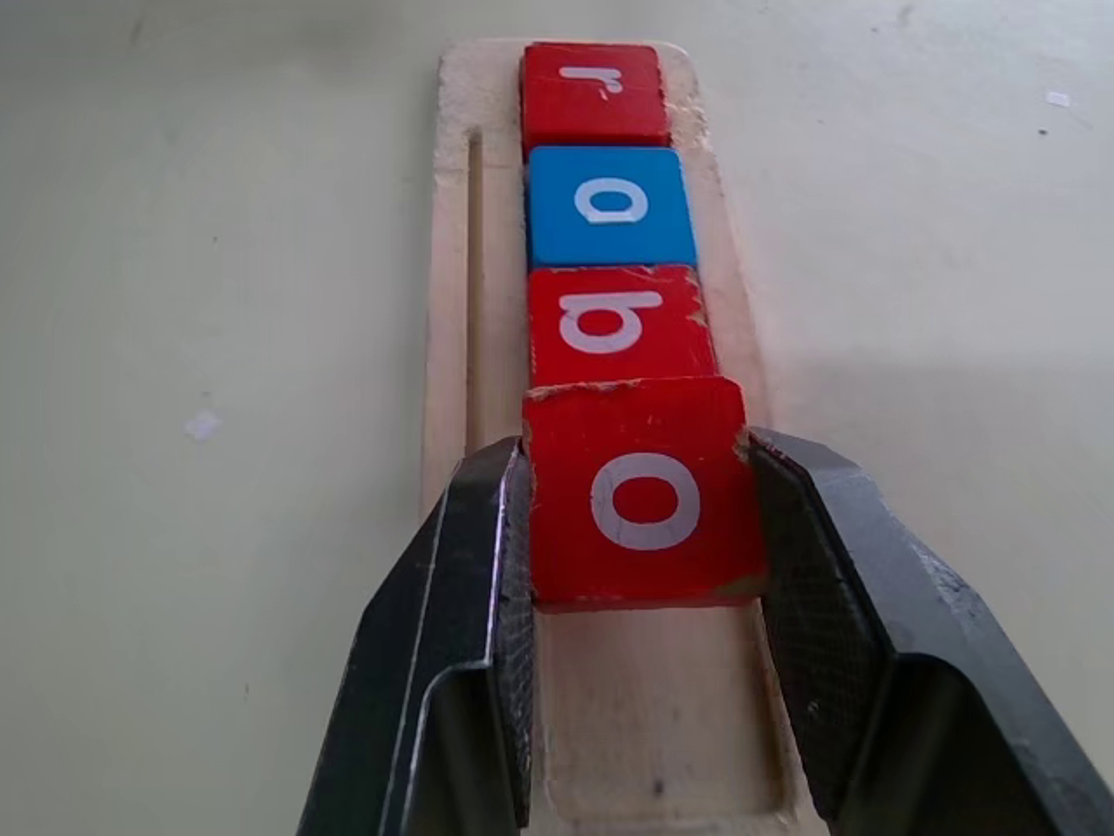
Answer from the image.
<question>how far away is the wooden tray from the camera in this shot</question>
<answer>3.7 in.</answer>
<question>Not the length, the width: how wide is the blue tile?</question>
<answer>1.2 in.</answer>
